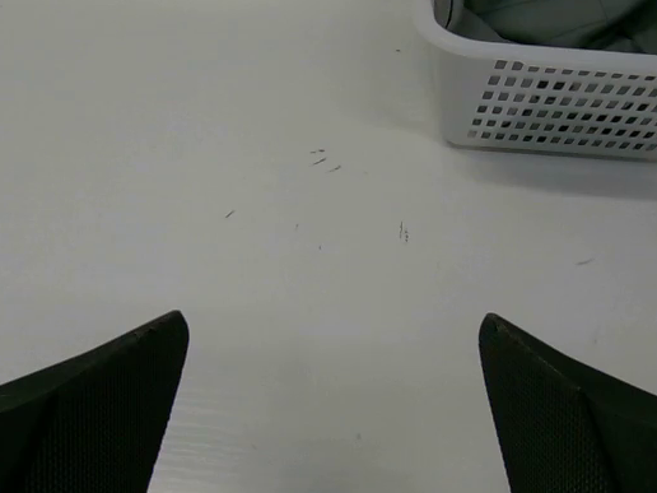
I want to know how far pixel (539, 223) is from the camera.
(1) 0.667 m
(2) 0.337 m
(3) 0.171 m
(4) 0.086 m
2
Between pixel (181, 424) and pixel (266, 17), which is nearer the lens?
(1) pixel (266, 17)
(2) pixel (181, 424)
2
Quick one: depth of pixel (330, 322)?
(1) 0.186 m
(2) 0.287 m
2
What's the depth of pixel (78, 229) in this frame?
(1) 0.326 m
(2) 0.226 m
1
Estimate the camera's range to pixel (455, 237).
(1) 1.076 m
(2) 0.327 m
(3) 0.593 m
2
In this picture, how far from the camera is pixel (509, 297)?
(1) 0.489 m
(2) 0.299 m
2
